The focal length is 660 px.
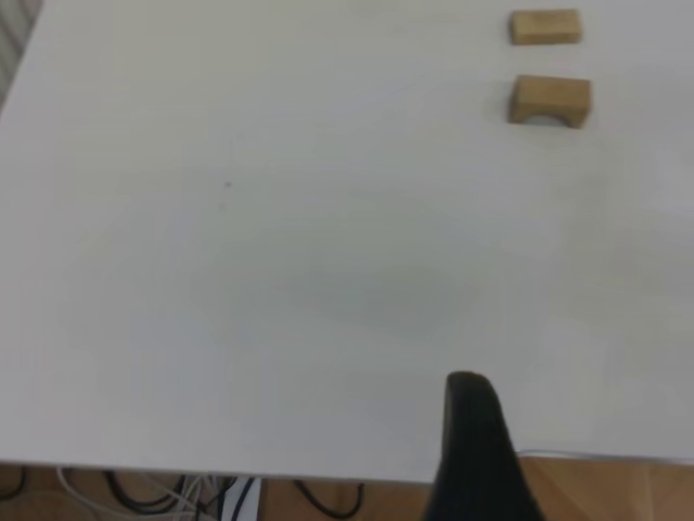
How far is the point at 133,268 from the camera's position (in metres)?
0.522

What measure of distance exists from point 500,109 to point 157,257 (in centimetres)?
31.7

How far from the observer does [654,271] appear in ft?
1.672

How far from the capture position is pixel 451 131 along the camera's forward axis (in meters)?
0.574

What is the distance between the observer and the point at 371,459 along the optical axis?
0.454m

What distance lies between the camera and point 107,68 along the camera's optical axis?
24.19 inches

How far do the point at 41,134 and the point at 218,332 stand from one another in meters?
0.252

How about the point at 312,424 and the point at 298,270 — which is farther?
the point at 298,270

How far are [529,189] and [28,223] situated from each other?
408 mm

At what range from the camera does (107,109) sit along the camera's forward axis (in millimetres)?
593

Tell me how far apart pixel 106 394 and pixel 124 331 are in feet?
0.157

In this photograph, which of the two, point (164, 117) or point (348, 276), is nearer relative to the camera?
point (348, 276)

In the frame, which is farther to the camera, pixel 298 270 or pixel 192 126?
pixel 192 126

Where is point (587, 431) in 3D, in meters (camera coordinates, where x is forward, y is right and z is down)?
(0.458, 0.159, 0.112)

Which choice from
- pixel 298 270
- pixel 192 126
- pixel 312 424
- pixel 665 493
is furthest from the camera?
pixel 665 493

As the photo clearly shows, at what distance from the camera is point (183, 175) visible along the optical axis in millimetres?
560

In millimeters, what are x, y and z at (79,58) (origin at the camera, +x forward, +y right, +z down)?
(621, -254, -195)

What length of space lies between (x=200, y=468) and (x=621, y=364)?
30.4cm

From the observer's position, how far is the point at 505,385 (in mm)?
473

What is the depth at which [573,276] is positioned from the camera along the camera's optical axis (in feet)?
1.671

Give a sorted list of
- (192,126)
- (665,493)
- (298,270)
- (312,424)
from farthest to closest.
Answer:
1. (665,493)
2. (192,126)
3. (298,270)
4. (312,424)

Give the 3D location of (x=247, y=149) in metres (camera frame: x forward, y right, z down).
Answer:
(0.571, -0.091, -0.102)

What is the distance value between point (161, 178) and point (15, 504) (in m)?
1.125
